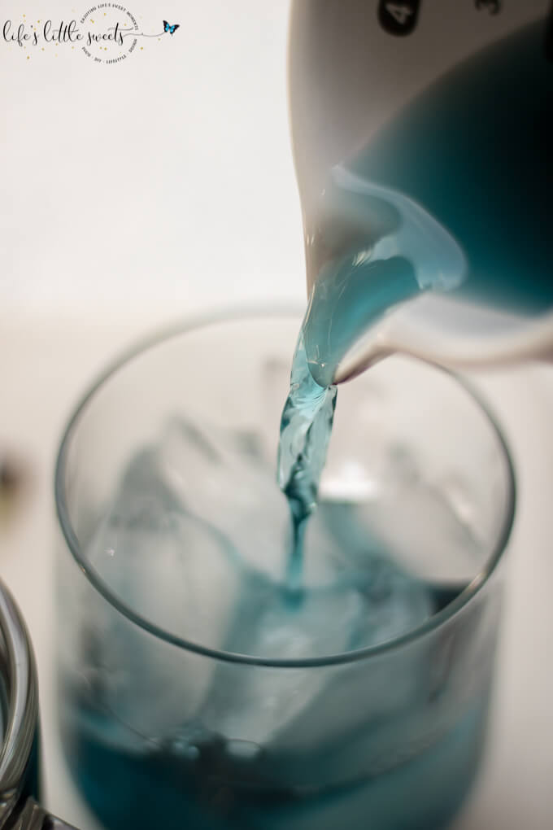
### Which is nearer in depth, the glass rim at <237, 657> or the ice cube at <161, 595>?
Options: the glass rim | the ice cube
the glass rim

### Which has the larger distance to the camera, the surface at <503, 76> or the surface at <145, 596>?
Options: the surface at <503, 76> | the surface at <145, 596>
the surface at <145, 596>

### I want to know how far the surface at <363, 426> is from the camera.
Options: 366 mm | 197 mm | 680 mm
366 mm

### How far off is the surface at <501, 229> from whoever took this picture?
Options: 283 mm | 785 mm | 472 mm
283 mm

